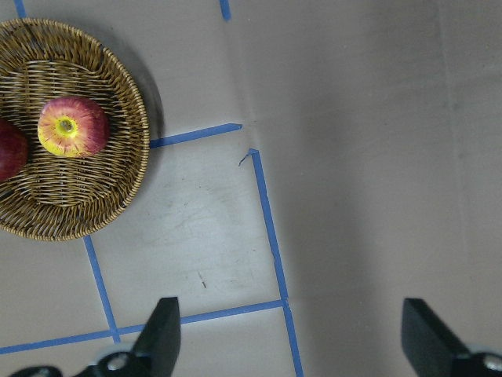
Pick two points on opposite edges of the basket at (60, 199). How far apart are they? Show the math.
True size ≈ 23.2 cm
Opposite edges: (74, 28), (74, 238)
Size in pixels = 238 - 28 = 210 px
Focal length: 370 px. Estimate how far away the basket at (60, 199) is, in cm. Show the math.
Distance = focal length * true size / size in pixels = 370 * 23.2 / 210 = 40.9 cm
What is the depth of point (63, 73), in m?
0.423
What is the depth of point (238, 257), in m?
0.468
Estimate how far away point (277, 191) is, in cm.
45.0
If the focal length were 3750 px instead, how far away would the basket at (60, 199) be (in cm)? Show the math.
Distance = focal length * true size / size in pixels = 3750 * 23.2 / 210 = 414.3 cm
